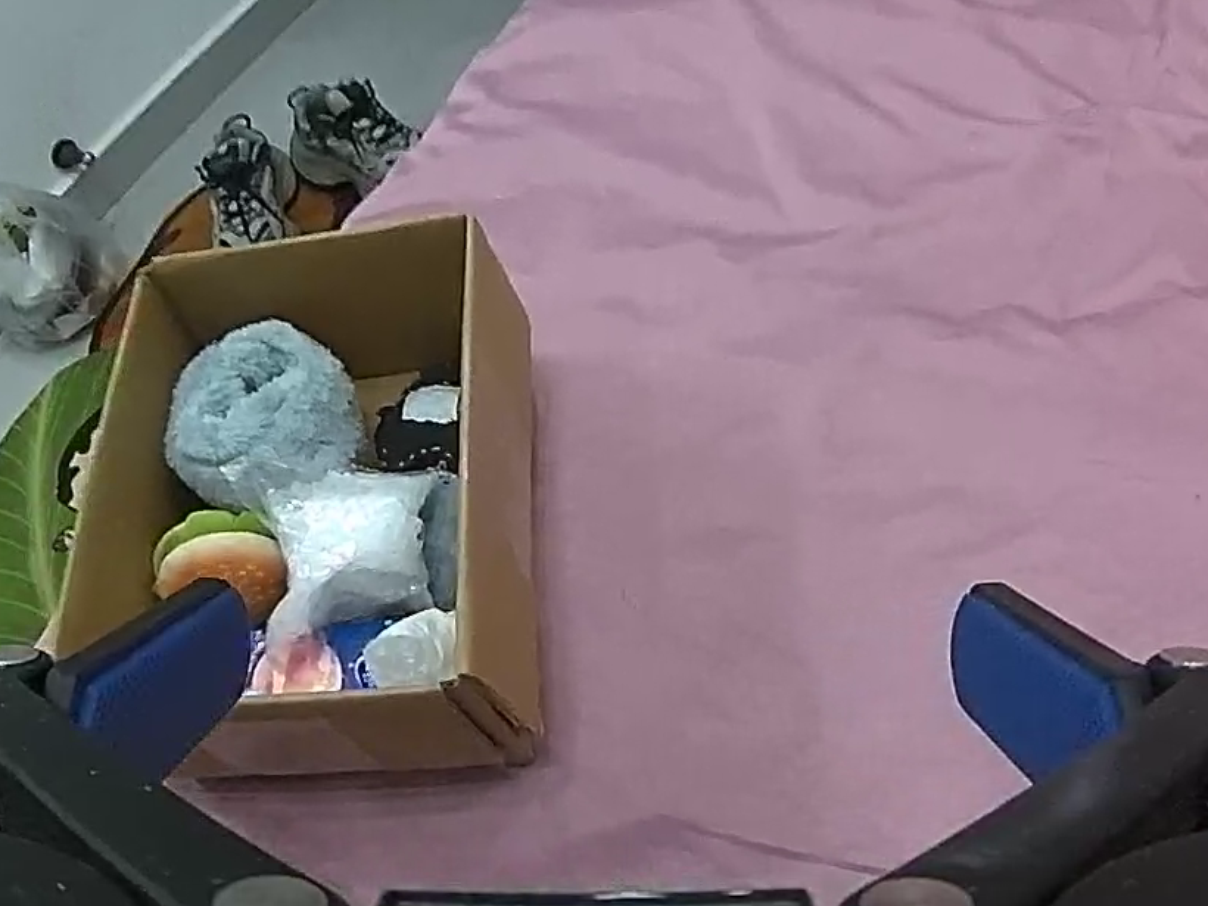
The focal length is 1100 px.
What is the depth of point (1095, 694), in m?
0.09
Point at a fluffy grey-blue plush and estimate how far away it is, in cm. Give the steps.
Location: (262, 405)
Edge pixels: (171, 471), (346, 368)
Span in the image = sqrt((346 - 171)^2 + (471 - 368)^2) = 203 px
Actual span: about 8.3 cm
Distance = focal length * actual span / span in the image = 1100 * 8.3 / 203 = 45.0 cm
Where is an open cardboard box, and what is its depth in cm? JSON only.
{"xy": [498, 385], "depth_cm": 42.1}
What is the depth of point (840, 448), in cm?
44.0
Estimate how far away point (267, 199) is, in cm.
128.0
